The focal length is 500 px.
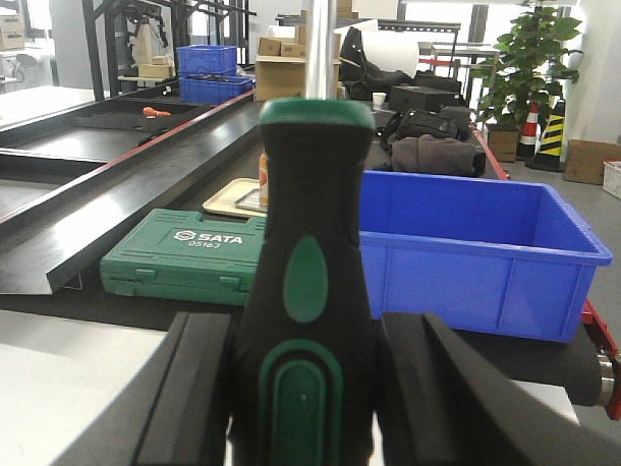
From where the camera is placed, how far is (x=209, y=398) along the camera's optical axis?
8.3 centimetres

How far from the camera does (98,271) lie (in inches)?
38.63

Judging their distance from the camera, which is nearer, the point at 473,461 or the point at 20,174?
the point at 473,461

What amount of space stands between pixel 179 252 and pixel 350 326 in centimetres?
88.9

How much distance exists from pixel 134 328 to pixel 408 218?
615 millimetres

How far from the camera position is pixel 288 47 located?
8.865 ft

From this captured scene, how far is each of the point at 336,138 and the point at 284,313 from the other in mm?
35

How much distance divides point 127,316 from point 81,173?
1108mm

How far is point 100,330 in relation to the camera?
36.02 inches

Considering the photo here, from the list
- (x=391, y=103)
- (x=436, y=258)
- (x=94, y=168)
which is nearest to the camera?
(x=436, y=258)

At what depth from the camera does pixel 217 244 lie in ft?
3.22

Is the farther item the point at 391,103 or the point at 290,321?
the point at 391,103

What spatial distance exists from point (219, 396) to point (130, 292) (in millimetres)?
905

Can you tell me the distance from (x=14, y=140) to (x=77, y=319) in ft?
5.51

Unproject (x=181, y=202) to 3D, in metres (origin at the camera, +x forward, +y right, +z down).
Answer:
(1.348, -0.345, -0.081)

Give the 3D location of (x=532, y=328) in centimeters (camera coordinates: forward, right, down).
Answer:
(84.6, 36.5, 15.6)

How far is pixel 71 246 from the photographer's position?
3.471 ft

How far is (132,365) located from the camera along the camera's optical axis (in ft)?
2.71

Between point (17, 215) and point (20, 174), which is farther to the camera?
point (20, 174)

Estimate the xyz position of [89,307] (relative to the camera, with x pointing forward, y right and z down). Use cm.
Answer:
(94.7, -41.2, 13.9)

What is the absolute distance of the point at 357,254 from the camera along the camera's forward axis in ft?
0.34

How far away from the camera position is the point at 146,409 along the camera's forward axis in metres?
0.08

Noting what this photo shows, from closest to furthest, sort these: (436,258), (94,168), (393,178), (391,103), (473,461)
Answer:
1. (473,461)
2. (436,258)
3. (393,178)
4. (94,168)
5. (391,103)
